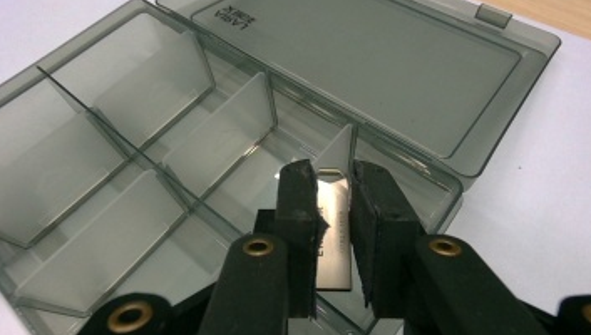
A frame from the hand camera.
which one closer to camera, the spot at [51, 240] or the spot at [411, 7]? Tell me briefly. The spot at [51, 240], I think.
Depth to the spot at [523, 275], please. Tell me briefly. Roughly 15.3 cm.
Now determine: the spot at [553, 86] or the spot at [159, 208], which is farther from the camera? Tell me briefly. Farther: the spot at [553, 86]
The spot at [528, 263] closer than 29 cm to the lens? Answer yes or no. Yes.
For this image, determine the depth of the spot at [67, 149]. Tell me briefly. Close to 16.2 cm.
